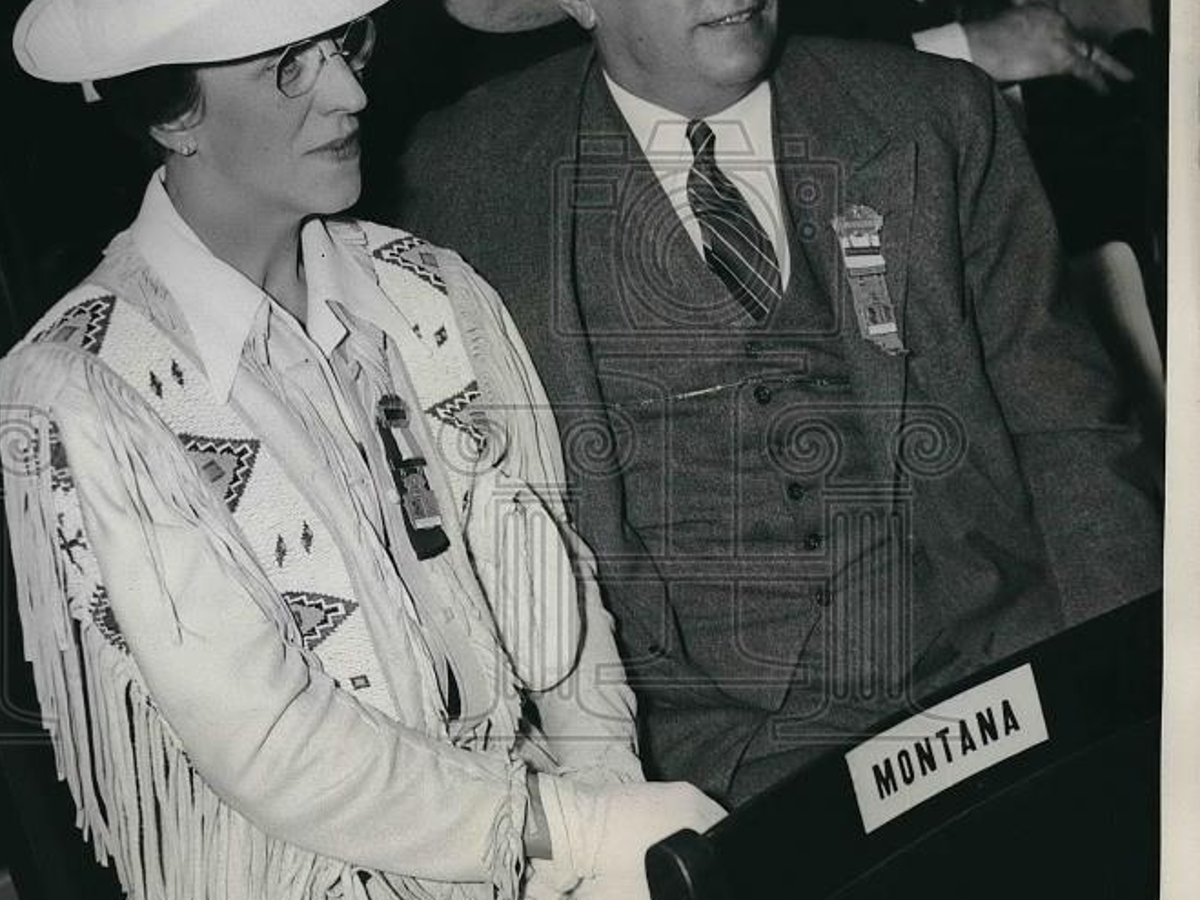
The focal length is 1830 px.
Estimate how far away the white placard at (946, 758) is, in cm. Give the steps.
Edges: (854, 795), (1040, 697)
Actual size ≈ 17.6 cm
Size in pixels = √((1040 − 854)² + (795 − 697)²) = 210 px
Distance = focal length × actual size ÷ size in pixels = 1830 × 17.6 ÷ 210 = 153.4 cm
